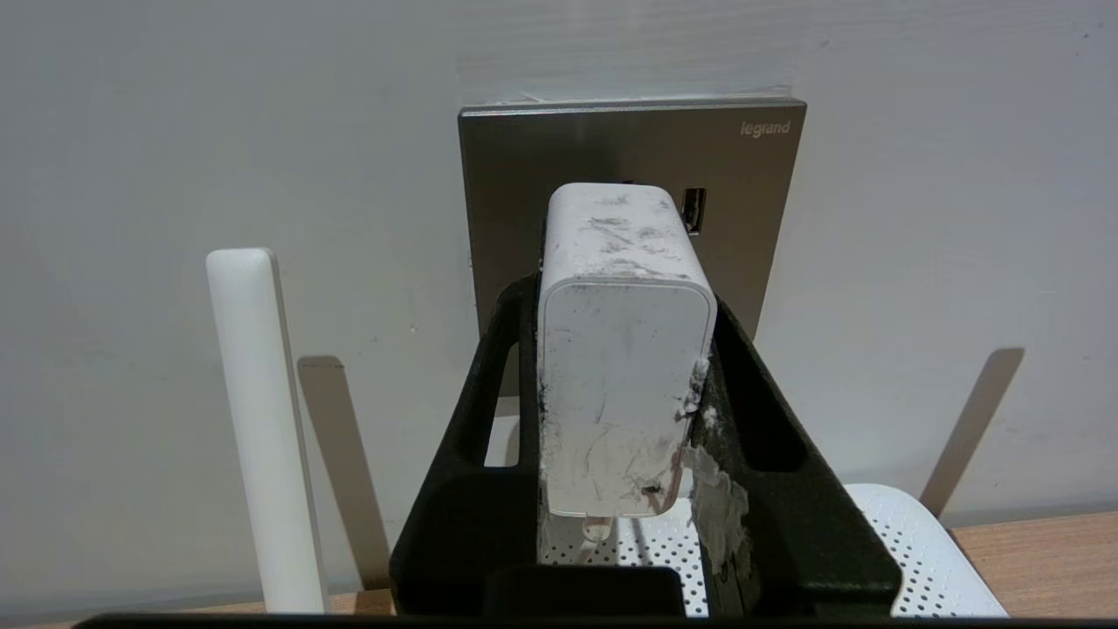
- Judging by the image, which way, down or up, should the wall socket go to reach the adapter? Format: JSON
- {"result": "down"}
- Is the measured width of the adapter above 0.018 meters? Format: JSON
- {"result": true}
